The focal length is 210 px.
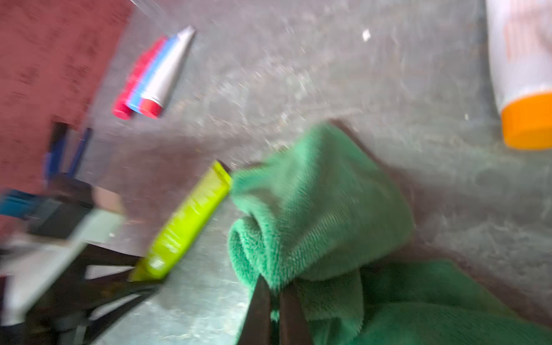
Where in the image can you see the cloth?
(320, 211)

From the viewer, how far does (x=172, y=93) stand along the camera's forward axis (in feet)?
1.154

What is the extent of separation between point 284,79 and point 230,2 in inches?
8.13

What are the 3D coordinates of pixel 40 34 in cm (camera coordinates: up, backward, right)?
(30.7, -49.1, -56.2)

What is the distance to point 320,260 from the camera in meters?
0.098

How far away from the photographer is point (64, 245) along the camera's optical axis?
148 mm

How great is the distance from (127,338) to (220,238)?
170 mm

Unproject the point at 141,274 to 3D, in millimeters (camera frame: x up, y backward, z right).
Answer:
(-103, -229, -146)

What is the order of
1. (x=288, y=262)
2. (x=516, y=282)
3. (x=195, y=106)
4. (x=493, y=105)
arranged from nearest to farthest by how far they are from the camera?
(x=288, y=262), (x=516, y=282), (x=493, y=105), (x=195, y=106)

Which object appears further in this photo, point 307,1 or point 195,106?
point 195,106

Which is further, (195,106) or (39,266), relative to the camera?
(195,106)

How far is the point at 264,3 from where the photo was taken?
292 millimetres

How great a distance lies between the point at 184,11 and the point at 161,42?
0.074 metres

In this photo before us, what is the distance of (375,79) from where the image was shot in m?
0.184

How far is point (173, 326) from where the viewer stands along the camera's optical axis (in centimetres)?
22.3

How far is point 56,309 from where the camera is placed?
159 millimetres

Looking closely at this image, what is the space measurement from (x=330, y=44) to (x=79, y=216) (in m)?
0.257

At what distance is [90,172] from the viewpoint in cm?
43.2
